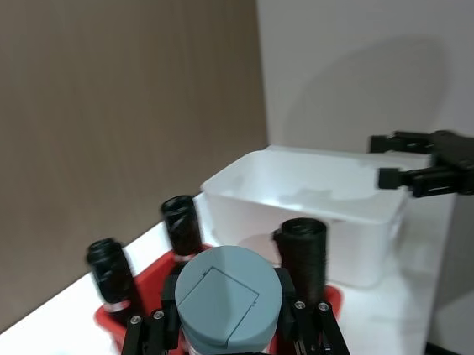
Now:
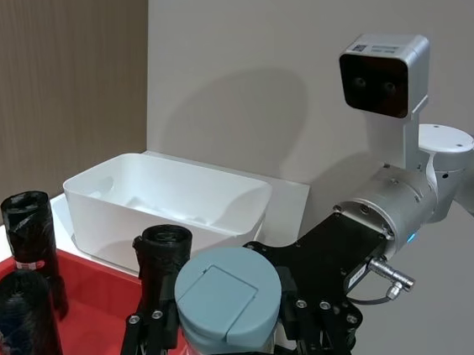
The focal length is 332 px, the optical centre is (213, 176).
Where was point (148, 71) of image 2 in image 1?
[263, 68]
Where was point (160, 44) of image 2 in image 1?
[272, 40]
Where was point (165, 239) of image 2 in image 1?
[302, 231]
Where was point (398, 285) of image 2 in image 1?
out of view
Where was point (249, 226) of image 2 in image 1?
[388, 213]
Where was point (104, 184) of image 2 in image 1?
[236, 182]
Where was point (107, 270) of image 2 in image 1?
hidden
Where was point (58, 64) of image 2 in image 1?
[185, 80]
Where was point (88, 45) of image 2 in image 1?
[207, 57]
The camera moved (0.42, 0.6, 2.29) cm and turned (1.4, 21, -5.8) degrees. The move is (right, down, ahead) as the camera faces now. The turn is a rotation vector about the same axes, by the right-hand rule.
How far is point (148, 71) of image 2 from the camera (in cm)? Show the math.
Same point in image 1: (263, 68)
Lens distortion: small
With the camera's turn undone = (263, 68) rotated by (-1.4, -21, 5.8) degrees = (151, 76)
Disparity in y = 76 − 71 = 5 px, too small to triangulate
Depth ≈ 92.7 cm
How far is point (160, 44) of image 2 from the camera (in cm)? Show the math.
Same point in image 1: (272, 40)
Lens distortion: small
With the camera's turn undone = (272, 40) rotated by (-1.4, -21, 5.8) degrees = (162, 50)
Disparity in y = 50 − 44 = 6 px, too small to triangulate
Depth ≈ 89.0 cm
